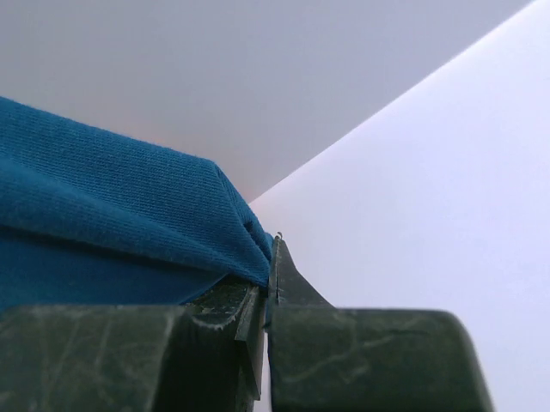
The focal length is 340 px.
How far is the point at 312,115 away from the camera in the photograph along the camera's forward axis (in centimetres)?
57.7

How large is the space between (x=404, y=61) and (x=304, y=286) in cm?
50.7

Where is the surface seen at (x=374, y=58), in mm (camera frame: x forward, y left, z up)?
(499, -137, 216)

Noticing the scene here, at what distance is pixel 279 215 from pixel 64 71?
0.415 m

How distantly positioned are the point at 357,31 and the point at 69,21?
1.249 ft

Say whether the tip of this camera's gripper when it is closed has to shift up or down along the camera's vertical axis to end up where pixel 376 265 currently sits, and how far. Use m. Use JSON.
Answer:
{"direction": "down", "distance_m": 0.066}

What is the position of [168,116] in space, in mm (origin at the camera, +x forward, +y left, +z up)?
(556, 188, 146)

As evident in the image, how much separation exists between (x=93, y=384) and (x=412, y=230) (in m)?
0.458

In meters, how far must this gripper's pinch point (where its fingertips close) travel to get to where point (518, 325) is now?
0.326

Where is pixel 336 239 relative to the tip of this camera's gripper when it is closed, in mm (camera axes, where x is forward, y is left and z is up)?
(383, -91, -38)

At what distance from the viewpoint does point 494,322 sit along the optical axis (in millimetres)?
352

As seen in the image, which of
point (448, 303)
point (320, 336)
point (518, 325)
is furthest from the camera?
point (448, 303)

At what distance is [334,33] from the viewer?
0.468m

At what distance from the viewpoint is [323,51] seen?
1.605ft

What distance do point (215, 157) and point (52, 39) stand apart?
0.970 ft

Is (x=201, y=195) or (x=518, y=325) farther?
(x=518, y=325)

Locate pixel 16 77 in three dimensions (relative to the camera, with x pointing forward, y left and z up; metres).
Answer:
(0.480, 0.381, 0.182)

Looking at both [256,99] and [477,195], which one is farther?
[256,99]

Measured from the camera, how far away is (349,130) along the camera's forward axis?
1.993ft

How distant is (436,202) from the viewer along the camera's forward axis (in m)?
0.437

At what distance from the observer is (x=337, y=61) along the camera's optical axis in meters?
0.502

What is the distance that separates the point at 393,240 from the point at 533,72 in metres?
0.274

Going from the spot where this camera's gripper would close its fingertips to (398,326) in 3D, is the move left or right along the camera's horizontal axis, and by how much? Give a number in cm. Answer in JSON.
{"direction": "right", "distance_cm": 1.7}

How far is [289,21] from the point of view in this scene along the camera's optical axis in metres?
0.451

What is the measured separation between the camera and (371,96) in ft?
1.810

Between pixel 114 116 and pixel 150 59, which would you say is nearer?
pixel 150 59

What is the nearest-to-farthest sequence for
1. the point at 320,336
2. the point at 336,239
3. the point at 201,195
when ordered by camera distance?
the point at 320,336 → the point at 201,195 → the point at 336,239
